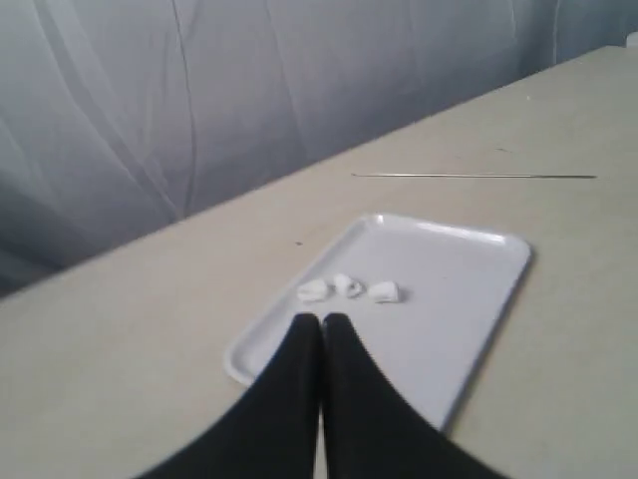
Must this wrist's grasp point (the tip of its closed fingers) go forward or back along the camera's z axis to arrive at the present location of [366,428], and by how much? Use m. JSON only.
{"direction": "back", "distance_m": 0.049}

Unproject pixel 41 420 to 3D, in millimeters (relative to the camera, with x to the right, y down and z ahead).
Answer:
(-234, 173, 421)

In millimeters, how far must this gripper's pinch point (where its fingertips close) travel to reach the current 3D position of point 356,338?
22

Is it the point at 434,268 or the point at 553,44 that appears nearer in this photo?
the point at 434,268

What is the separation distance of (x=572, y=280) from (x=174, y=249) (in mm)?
441

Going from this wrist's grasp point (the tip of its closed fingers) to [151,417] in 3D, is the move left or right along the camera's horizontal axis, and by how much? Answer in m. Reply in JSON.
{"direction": "left", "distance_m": 0.135}

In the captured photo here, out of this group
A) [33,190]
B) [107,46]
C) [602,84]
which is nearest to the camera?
[107,46]

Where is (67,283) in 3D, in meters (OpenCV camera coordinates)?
(-0.303, 0.081, 0.599)

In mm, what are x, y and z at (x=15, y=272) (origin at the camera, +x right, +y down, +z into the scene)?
(-463, 85, 761)

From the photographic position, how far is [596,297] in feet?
1.309

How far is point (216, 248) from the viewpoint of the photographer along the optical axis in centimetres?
59.5

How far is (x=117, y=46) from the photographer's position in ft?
2.212

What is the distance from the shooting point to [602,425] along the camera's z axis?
0.308 meters

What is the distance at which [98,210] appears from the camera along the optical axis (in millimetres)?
761

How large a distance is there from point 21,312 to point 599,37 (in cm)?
116.8

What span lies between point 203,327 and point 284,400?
418 mm

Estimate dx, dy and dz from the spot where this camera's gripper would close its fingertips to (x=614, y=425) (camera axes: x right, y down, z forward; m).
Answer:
(0.182, 0.097, 0.186)

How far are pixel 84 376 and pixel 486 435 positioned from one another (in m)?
0.350

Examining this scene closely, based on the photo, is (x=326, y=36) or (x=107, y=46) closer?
(x=107, y=46)

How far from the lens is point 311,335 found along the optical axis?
0.102 metres

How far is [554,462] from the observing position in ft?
0.968

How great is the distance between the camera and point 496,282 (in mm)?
435

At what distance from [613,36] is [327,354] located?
1.237m

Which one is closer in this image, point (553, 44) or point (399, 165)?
point (399, 165)

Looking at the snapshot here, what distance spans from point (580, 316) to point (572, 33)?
0.842 meters

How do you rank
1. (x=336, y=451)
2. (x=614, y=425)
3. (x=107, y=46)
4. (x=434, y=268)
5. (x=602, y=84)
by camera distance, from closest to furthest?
(x=336, y=451)
(x=614, y=425)
(x=434, y=268)
(x=107, y=46)
(x=602, y=84)

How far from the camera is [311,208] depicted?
2.092ft
